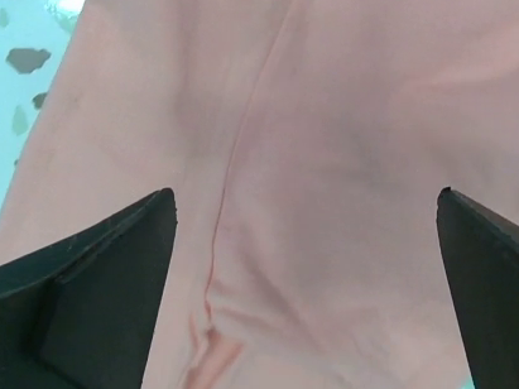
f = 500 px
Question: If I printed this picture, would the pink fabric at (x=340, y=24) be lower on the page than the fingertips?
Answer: no

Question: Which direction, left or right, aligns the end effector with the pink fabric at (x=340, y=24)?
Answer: right

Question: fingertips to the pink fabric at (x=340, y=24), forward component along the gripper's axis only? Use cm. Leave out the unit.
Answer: 9.0

